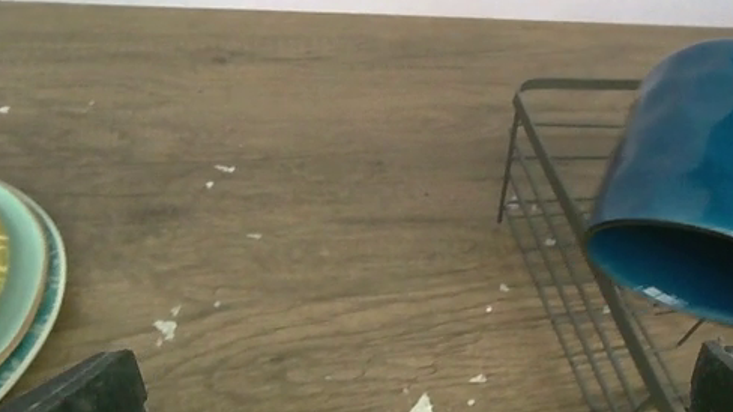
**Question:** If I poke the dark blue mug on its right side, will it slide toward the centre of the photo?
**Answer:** yes

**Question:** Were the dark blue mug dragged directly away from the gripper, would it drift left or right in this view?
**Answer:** right

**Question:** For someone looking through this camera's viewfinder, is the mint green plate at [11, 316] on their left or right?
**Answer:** left

